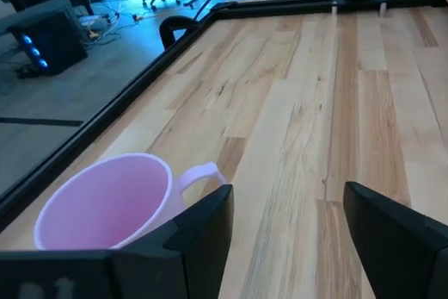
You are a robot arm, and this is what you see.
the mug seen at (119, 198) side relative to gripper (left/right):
Left
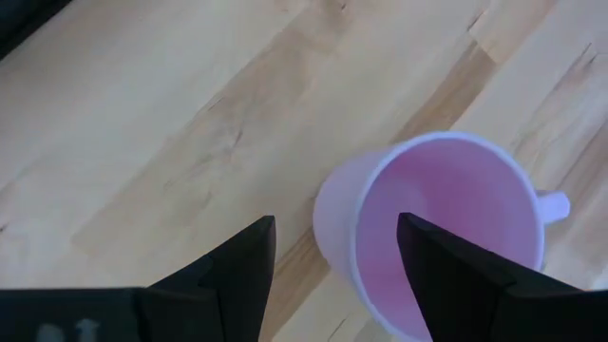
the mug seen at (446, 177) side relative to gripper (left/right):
Right
